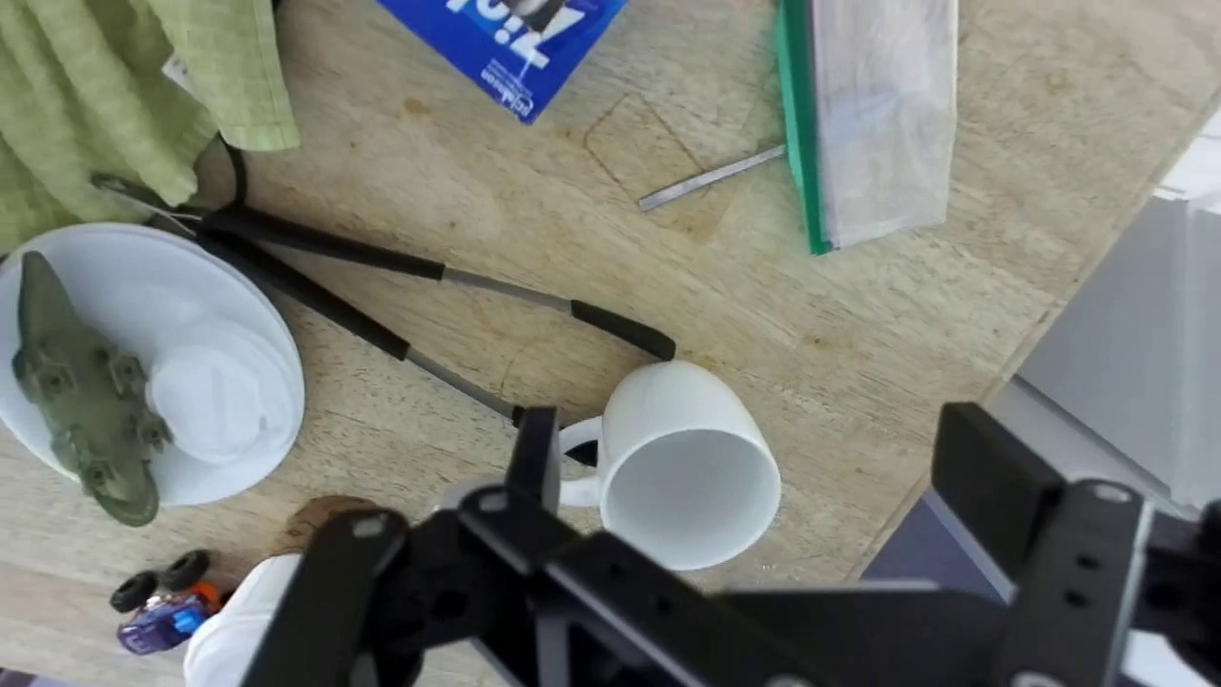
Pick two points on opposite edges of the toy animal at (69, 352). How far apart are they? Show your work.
Real size ≈ 16.4 cm
Edge pixels: (23, 258), (152, 520)
Size in pixels = √((152 − 23)² + (520 − 258)²) = 292 px
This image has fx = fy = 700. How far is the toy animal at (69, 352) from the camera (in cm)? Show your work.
Depth = focal length × real size / size in pixels = 700 × 16.4 / 292 = 39.3 cm
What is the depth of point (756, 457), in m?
0.379
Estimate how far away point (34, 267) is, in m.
0.364
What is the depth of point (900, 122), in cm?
38.4
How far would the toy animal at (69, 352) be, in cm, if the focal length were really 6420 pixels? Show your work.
Depth = focal length × real size / size in pixels = 6420 × 16.4 / 292 = 360.6 cm
